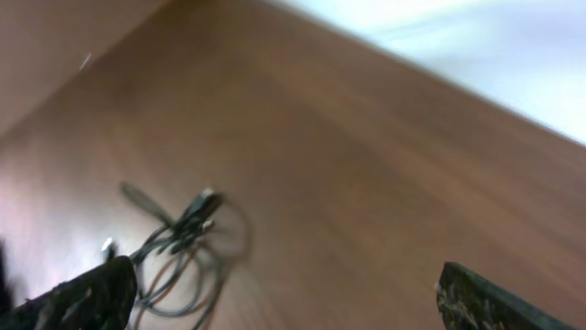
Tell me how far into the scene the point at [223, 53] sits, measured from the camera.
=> 65.3 cm.
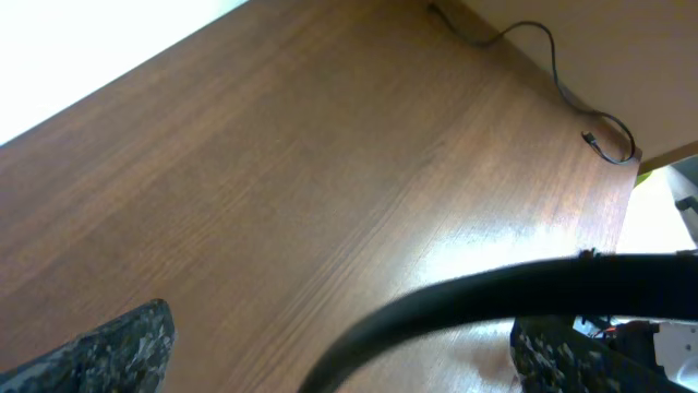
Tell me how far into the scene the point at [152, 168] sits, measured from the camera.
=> 46.1 cm.
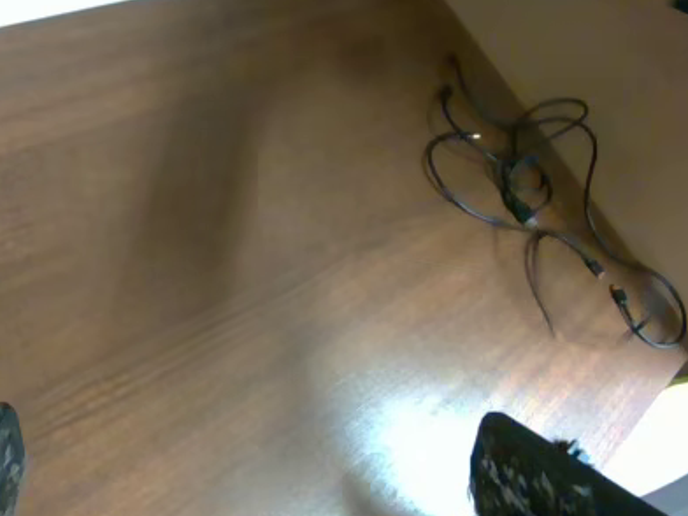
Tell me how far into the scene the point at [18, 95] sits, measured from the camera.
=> 55.4 cm.
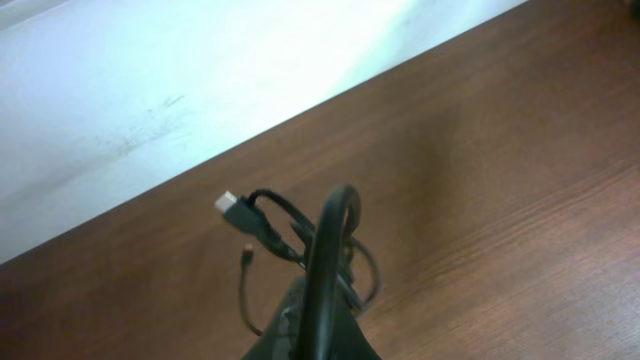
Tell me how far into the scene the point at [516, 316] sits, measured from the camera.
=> 46.4 cm.
